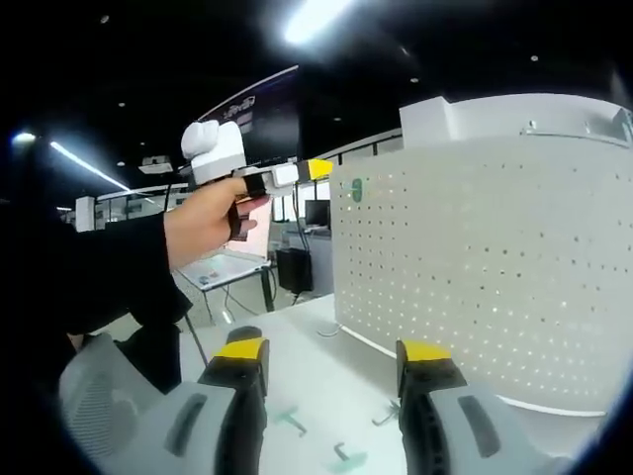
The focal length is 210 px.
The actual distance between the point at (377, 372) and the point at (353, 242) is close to 10 inches.
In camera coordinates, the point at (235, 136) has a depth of 8 inches.
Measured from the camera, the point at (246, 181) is 9 inches away.
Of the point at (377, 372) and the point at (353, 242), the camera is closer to the point at (377, 372).
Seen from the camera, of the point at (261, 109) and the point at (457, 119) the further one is the point at (457, 119).
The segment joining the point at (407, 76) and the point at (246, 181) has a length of 108 inches.
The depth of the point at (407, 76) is 72 inches.
